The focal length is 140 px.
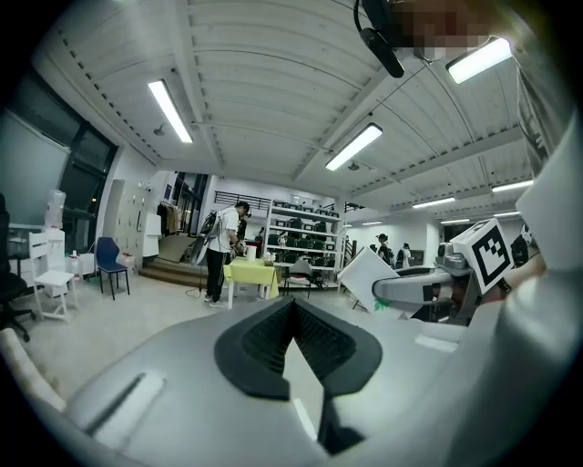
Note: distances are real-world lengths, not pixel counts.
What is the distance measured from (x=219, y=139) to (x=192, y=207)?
183.36 inches

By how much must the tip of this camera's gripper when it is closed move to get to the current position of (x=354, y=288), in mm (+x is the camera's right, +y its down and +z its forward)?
(86, 31, 67)

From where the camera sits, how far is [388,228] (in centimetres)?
519.6

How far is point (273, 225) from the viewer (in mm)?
3025

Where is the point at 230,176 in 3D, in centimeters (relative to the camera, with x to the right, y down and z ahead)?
(-155.0, -141.9, 334.1)

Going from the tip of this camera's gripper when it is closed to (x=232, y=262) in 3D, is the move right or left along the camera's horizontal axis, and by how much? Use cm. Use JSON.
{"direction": "left", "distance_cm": 82.2}

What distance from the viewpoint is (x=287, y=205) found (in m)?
3.251

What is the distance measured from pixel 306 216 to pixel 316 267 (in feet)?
4.201

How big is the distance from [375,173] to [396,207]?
2.544 metres

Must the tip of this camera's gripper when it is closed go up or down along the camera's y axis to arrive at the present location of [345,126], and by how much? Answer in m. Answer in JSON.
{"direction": "up", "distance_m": 1.452}

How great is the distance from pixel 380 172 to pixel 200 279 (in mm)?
4309

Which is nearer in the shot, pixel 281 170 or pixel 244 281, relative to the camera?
pixel 244 281

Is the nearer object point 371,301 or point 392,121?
point 371,301

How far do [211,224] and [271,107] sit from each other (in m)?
1.864

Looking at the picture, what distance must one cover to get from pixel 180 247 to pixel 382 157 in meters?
5.337

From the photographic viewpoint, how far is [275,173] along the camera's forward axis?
11.605 ft

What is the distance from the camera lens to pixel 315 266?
10.511 feet

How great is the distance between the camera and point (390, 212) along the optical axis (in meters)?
4.533

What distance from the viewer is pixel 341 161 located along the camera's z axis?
210.2 centimetres

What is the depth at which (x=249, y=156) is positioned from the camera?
2.843 m

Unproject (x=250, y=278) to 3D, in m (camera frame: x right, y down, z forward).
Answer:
(-0.525, 0.650, 1.733)

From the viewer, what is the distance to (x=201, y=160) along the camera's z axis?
2.971 metres

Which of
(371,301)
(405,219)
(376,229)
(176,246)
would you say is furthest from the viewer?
(376,229)

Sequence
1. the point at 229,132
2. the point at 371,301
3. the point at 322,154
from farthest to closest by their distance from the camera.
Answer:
1. the point at 322,154
2. the point at 229,132
3. the point at 371,301

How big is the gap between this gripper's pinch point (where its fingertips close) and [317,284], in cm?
341.9

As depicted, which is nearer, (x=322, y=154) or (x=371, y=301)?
(x=371, y=301)

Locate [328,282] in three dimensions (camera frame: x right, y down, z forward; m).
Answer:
(1.052, 1.416, 3.498)
